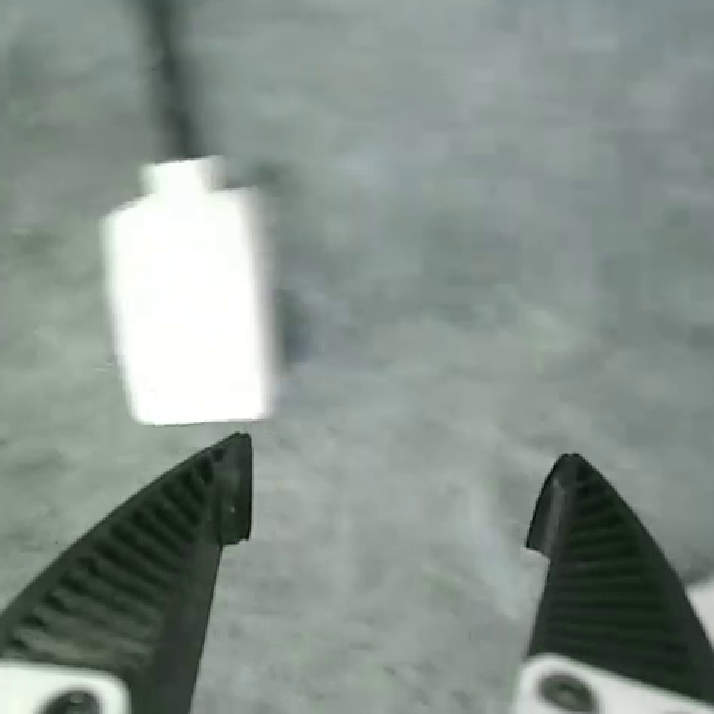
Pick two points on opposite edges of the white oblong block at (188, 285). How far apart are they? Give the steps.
True size ≈ 5.6 cm
Edges: (181, 160), (197, 423)
Apparent size = √((197 − 181)² + (423 − 160)²) = 263 px
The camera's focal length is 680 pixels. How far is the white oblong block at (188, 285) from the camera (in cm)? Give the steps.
Depth = focal length × true size / apparent size = 680 × 5.6 / 263 = 14.5 cm
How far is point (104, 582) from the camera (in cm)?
9.1
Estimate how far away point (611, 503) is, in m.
0.112
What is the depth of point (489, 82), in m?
0.143
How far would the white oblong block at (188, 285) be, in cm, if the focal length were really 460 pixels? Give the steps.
Depth = focal length × true size / apparent size = 460 × 5.6 / 263 = 9.8 cm
